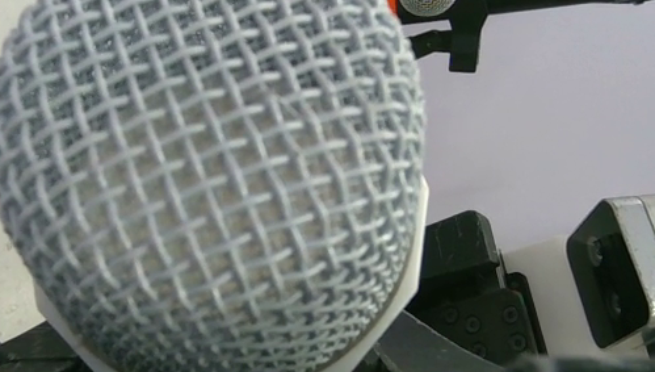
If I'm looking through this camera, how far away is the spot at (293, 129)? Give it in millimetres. I'd say 66 mm.
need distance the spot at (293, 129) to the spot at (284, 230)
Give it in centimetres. ~1.2 cm
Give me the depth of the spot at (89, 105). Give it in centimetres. It's about 6.4 cm away.
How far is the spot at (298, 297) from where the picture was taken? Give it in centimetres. 6.8 cm from the camera.
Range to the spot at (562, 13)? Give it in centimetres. Its depth is about 75.1 cm.
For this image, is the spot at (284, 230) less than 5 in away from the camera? yep
